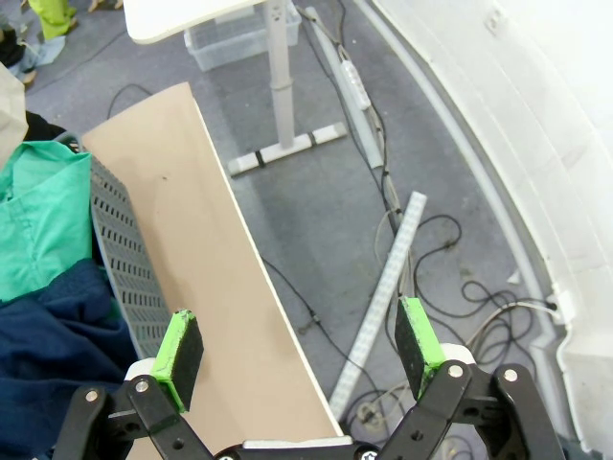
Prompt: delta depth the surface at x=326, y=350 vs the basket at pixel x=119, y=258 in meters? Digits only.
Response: 0.93

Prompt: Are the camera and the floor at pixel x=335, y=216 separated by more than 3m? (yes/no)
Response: No

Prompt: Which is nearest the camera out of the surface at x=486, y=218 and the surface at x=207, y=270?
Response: surface at x=207, y=270

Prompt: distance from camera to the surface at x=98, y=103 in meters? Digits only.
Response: 1.46

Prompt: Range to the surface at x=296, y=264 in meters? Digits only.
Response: 1.30

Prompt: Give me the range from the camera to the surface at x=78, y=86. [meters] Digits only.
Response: 1.49

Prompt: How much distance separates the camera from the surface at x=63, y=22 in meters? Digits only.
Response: 1.52

